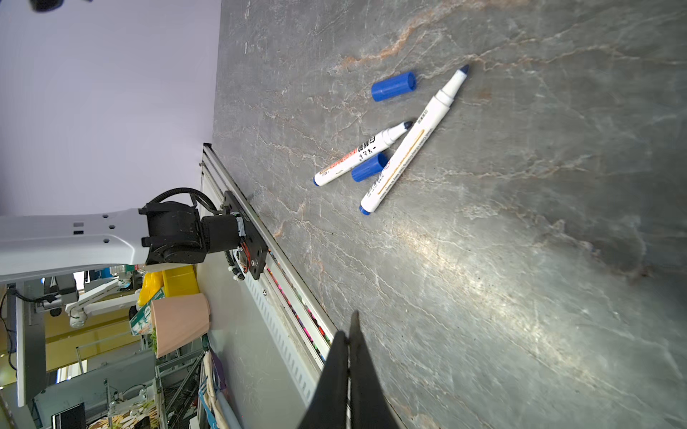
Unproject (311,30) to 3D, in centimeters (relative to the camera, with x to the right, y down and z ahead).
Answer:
(-4.1, -18.8, 27.3)

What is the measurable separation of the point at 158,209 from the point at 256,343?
0.907 ft

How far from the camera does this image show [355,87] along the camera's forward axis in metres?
0.229

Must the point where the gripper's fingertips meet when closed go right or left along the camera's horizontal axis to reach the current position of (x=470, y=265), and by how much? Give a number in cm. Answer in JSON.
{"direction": "right", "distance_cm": 8.3}

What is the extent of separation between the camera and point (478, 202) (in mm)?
155

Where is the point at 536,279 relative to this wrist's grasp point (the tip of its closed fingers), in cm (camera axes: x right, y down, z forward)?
(10.7, -1.2, 4.1)

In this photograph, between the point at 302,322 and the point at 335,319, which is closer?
the point at 335,319

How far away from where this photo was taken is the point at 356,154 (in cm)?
21.4

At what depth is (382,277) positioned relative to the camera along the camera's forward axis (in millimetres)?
218

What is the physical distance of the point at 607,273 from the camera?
0.378 ft

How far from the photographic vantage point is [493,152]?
0.148 meters

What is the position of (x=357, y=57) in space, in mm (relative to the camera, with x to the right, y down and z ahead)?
(9, -130, 225)

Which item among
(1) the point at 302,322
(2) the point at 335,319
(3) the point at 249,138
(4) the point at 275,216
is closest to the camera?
(2) the point at 335,319

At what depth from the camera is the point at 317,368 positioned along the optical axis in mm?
304

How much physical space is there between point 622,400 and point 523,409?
48 mm

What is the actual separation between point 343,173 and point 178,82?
53.1cm

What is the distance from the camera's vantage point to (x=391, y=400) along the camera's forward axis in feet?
0.716

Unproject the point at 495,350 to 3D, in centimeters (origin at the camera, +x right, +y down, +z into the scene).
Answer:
(9.4, 8.6, 15.3)

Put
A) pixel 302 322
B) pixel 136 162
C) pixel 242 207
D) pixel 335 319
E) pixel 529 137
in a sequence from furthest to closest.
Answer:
pixel 136 162, pixel 242 207, pixel 302 322, pixel 335 319, pixel 529 137

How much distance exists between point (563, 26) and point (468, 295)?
0.150 metres

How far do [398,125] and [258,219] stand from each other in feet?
1.013

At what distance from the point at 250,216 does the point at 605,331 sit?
0.436m

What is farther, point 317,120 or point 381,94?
point 317,120

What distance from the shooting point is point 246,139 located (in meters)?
0.434

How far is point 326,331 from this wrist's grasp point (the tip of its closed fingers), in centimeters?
21.7

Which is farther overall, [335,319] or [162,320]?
[162,320]

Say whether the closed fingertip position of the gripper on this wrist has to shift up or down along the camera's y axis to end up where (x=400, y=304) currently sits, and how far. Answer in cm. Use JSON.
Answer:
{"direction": "down", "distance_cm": 2.7}
